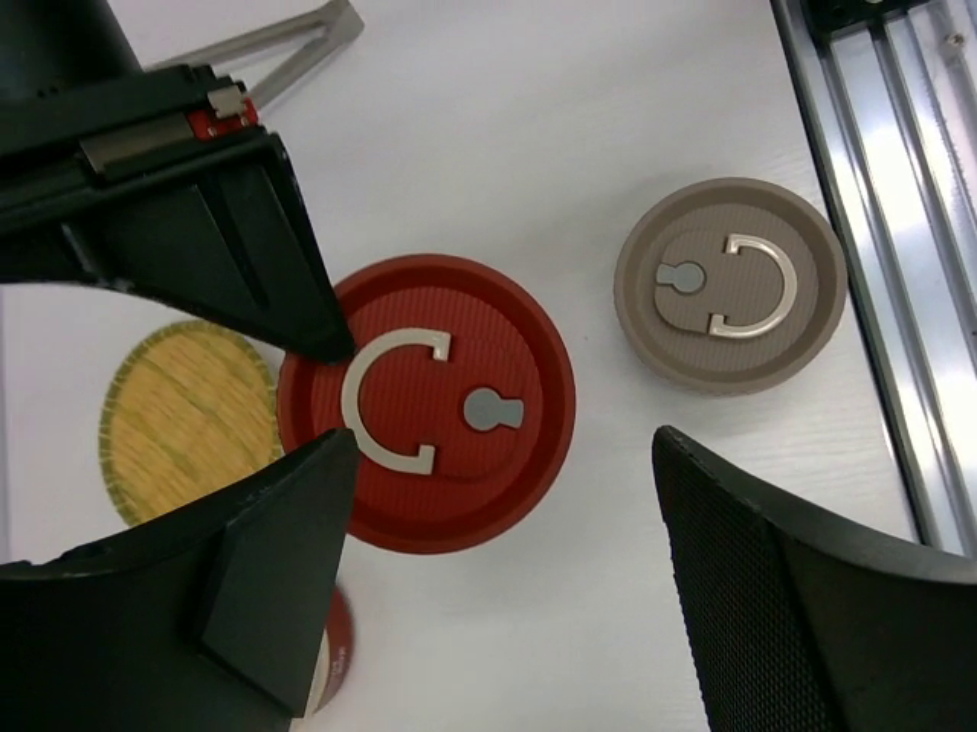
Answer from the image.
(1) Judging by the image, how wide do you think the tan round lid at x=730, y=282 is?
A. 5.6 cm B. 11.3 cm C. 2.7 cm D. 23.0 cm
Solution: B. 11.3 cm
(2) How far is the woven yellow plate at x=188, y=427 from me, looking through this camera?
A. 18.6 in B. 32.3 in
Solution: A. 18.6 in
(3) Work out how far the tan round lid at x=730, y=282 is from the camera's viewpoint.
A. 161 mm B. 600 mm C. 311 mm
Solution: C. 311 mm
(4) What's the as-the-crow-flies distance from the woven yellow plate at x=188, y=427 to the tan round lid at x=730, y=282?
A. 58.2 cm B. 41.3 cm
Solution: B. 41.3 cm
